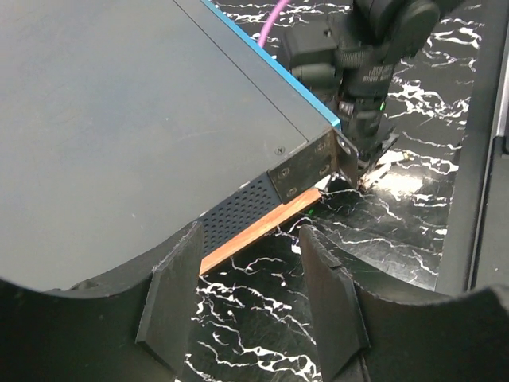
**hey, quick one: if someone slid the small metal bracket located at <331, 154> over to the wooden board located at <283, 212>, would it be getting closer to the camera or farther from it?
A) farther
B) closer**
A

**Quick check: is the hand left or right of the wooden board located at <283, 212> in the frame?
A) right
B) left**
B

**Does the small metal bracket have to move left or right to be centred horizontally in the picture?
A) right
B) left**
B

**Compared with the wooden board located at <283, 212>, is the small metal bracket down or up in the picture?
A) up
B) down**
A

